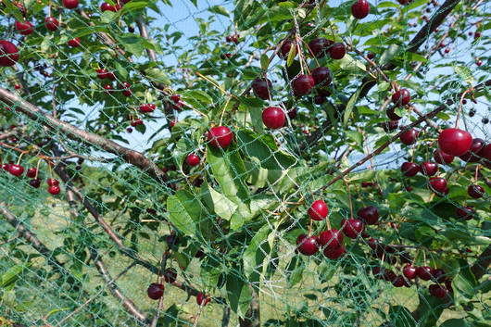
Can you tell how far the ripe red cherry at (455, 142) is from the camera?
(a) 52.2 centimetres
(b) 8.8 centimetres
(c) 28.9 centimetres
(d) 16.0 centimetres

(c)

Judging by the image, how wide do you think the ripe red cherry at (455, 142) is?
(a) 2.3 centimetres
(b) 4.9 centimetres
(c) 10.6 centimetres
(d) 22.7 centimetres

(a)

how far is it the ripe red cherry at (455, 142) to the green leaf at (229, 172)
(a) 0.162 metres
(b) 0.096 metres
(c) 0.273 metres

(a)

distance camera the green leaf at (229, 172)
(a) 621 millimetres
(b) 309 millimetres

(b)

